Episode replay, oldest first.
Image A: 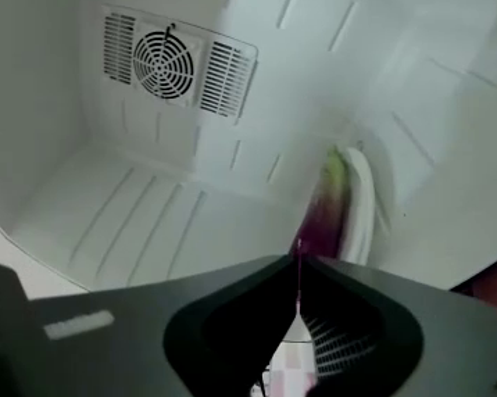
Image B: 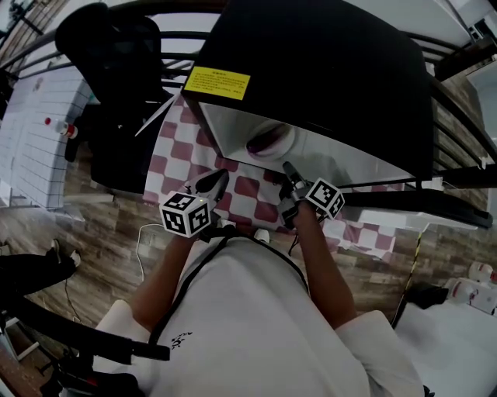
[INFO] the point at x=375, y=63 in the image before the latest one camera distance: 16.5 cm
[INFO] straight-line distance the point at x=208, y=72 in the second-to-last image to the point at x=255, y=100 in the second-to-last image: 6.6 cm
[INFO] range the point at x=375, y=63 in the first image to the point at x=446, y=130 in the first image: 11.6 cm
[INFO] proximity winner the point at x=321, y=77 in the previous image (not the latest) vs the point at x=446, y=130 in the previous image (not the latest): The point at x=446, y=130 in the previous image (not the latest)
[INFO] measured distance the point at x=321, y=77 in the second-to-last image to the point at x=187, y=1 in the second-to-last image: 17.7 cm
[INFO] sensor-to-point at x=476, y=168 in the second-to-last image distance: 8.0 cm
